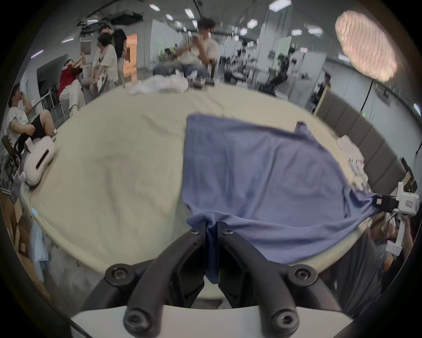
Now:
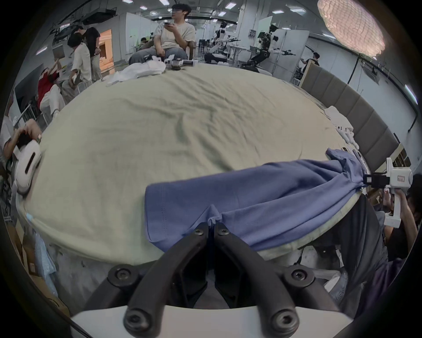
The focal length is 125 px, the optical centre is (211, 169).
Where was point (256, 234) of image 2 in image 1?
hidden
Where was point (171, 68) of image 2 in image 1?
[193, 86]
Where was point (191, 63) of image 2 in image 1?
[213, 84]
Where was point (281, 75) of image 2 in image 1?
[297, 100]
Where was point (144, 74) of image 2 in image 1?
[166, 89]
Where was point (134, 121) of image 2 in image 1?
[154, 142]
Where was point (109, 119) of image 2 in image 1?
[129, 134]
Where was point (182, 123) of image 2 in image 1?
[199, 152]
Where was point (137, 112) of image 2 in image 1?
[157, 132]
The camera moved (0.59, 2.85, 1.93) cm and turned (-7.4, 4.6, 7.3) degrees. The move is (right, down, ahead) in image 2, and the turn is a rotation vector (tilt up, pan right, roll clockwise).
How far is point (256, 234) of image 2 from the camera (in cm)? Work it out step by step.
Match in image 1: hidden, so can't triangulate
Depth: about 11.7 cm
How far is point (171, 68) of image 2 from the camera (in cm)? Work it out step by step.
Match in image 1: (193, 86)
Lens distortion: too large to triangulate
Depth: about 56.9 cm
